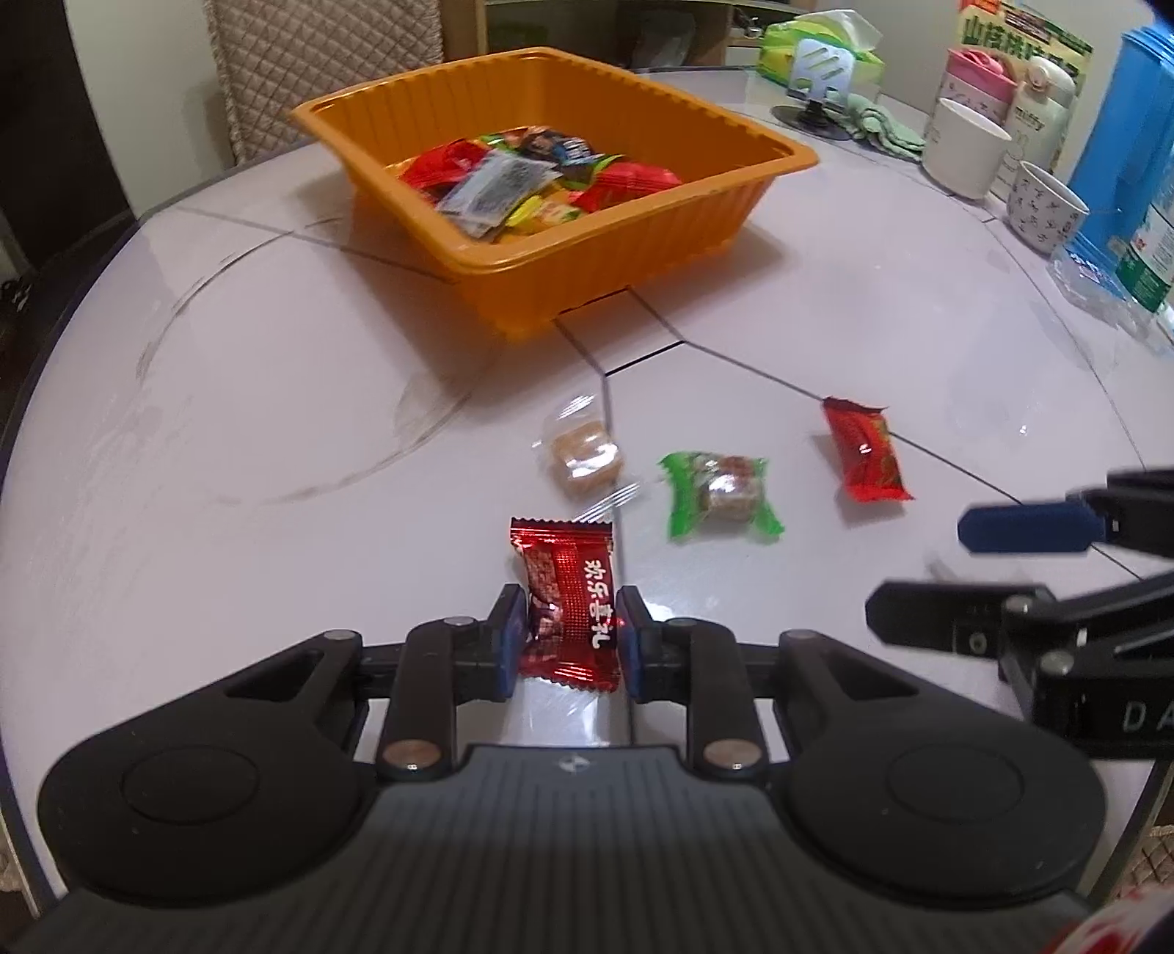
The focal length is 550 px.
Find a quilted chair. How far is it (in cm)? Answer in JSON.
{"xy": [323, 67], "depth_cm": 73.1}
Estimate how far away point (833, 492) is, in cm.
20.6
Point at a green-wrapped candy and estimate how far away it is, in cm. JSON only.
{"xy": [719, 492], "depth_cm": 18.5}
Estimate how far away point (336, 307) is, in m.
0.259
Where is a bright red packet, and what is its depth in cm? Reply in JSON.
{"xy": [864, 450], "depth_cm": 19.2}
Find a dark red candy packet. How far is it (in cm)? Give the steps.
Pixel: (569, 602)
Edge pixels: (560, 522), (569, 686)
Apparent span = √((569 − 560)² + (686 − 522)²) = 164 px
Actual span ≈ 5.1 cm
Depth = focal length × actual span ÷ apparent span = 550 × 5.1 ÷ 164 = 17.1 cm
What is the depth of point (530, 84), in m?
0.365
